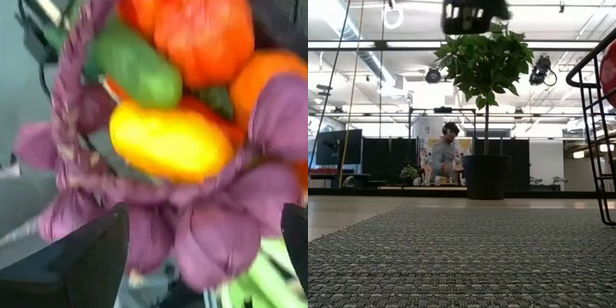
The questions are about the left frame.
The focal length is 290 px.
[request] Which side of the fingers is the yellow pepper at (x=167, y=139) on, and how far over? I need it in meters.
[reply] 0.021m left
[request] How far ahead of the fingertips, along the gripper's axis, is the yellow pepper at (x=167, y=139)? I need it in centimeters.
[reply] 10.4cm
